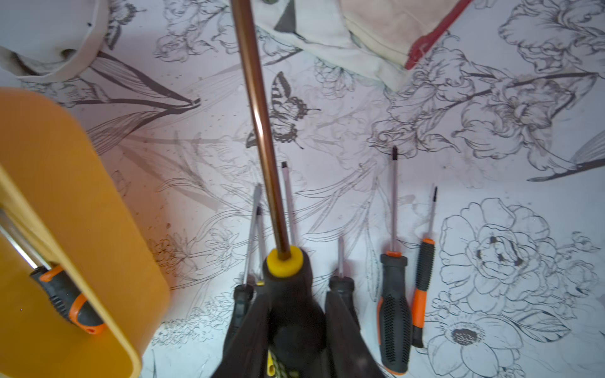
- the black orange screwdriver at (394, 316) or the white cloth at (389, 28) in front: black orange screwdriver
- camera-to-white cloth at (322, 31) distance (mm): 231
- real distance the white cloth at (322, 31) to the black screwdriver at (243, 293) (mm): 271
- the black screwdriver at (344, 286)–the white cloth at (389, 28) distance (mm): 248
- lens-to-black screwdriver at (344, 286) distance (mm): 203
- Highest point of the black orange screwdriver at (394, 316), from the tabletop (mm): 28
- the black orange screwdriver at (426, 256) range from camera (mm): 207
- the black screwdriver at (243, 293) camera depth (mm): 217
